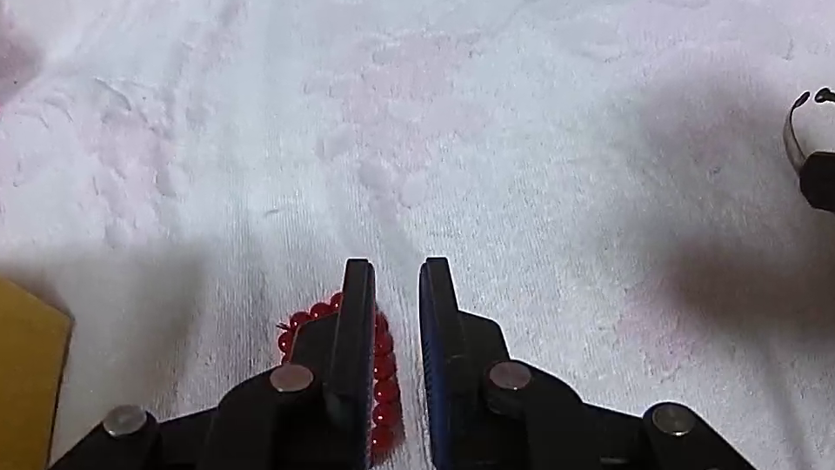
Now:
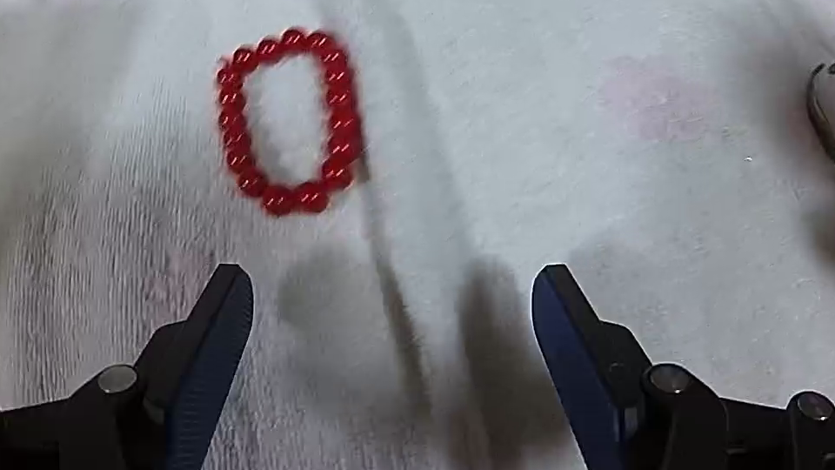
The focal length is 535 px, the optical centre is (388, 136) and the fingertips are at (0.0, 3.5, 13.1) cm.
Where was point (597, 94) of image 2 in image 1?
[609, 334]
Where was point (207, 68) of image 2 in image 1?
[267, 328]
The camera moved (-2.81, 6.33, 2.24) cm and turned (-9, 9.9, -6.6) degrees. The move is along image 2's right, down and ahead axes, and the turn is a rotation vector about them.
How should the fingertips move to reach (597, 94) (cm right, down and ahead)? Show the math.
Same point in image 1: (609, 334)
Lens distortion: too large to triangulate
Estimated depth: about 16.9 cm
Right of the camera: about 7.0 cm
Down from the camera: about -1.4 cm
From the fingertips = (right, down, depth) - fingertips = (7.0, -1.4, 16.9) - (0.0, 3.5, 13.1) = (7.0, -4.9, 3.8) cm
Is that point where the fingertips would close? no
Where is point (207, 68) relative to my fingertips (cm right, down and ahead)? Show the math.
Same point in image 1: (267, 328)
Lens distortion: too large to triangulate
Estimated depth: about 18.1 cm
Right of the camera: about -6.4 cm
Down from the camera: about -2.4 cm
From the fingertips = (right, down, depth) - fingertips = (-6.4, -2.4, 18.1) - (0.0, 3.5, 13.1) = (-6.4, -5.9, 5.0) cm
Is that point where the fingertips would close? no
